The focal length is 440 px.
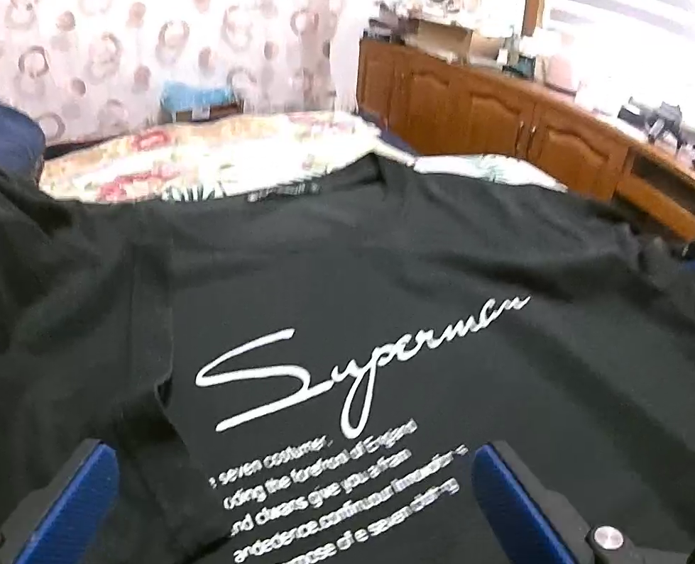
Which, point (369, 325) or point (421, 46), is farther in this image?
point (421, 46)

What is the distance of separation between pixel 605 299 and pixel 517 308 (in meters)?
0.080

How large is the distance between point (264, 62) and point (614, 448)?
2.110 metres

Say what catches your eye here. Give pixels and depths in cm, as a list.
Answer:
- black T-shirt (372, 304): 24.9 cm

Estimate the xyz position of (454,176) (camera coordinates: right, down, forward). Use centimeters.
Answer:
(10.3, -10.1, 40.1)

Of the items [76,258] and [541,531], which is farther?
[76,258]

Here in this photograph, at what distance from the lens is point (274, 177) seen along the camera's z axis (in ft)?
3.436

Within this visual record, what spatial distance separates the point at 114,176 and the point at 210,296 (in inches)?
38.11

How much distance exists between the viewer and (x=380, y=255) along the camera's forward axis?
0.935 ft

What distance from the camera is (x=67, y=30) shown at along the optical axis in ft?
4.384

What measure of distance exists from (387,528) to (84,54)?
6.638 feet

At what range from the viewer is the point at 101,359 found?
177 mm

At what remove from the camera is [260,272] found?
0.258m

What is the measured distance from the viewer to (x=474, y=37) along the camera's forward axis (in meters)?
1.537

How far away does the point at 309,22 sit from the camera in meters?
1.864

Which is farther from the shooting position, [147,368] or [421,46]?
[421,46]

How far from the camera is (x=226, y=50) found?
5.814 ft

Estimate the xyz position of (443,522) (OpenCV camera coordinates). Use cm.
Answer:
(4.0, 9.2, 14.9)
